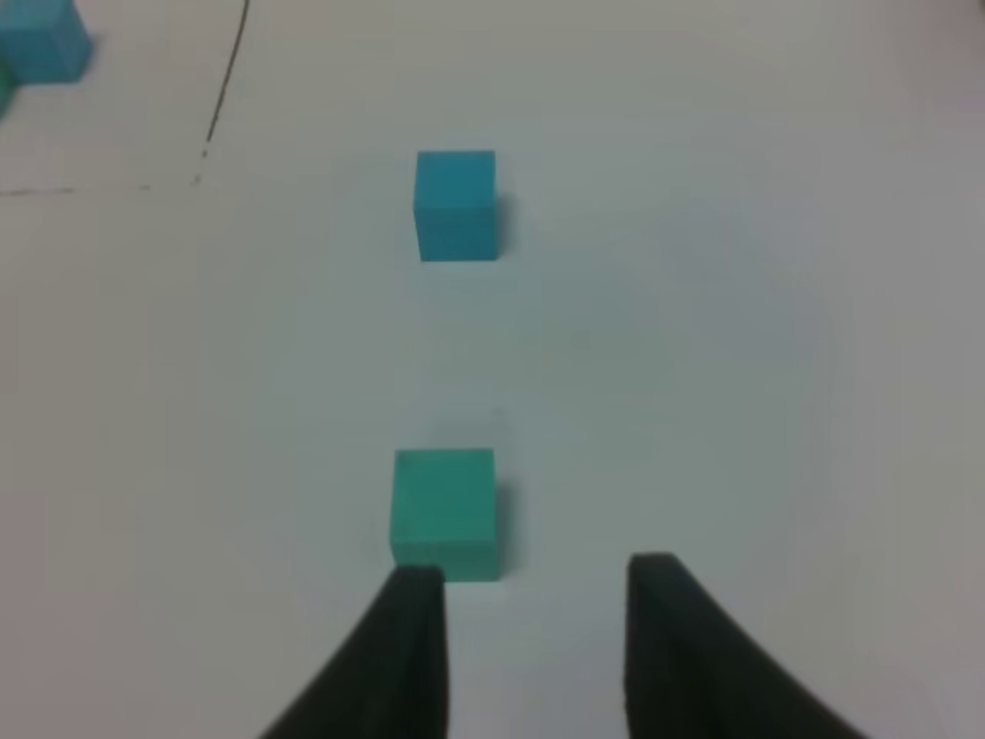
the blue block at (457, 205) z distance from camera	45.2 cm
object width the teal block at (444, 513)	4.1 cm
